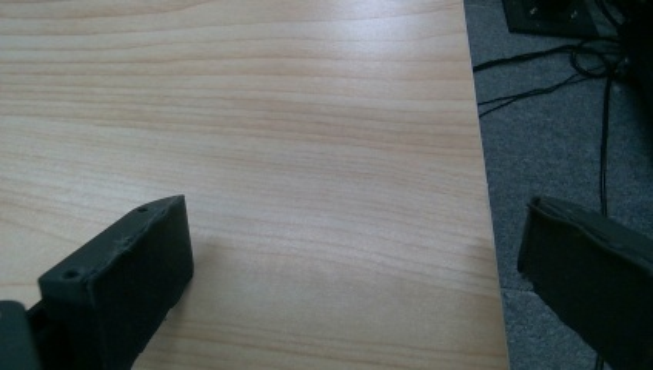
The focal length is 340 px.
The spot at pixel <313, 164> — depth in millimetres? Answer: Approx. 115 millimetres
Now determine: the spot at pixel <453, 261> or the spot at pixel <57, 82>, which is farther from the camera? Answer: The spot at pixel <57, 82>
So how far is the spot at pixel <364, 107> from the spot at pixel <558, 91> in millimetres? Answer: Approx. 1205 millimetres
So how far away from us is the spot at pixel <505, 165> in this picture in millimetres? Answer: Approx. 926 millimetres
